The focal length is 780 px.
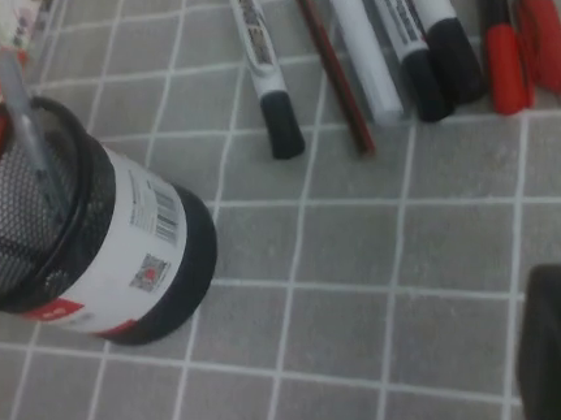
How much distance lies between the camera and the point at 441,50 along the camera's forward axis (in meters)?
0.339

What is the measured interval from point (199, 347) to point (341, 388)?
0.073 m

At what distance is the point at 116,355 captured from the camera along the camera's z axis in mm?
380

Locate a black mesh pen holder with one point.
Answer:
[59, 232]

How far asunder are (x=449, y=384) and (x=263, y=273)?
0.320ft

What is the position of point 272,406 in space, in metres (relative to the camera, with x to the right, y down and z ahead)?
(-0.003, 0.082, 0.334)

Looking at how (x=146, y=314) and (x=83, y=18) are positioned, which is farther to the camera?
(x=83, y=18)

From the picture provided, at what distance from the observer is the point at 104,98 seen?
17.51 inches

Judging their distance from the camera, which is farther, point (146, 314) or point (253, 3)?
point (253, 3)

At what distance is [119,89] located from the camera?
44.2 centimetres

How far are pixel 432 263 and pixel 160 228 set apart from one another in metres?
0.115

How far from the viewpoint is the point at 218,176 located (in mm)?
388

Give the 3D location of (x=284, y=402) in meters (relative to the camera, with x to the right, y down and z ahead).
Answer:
(0.002, 0.080, 0.332)

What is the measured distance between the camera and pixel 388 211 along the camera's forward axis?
33.8 cm

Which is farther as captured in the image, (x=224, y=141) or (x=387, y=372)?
(x=224, y=141)

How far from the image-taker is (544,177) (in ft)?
1.022

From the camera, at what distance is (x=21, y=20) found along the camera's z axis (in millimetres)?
481
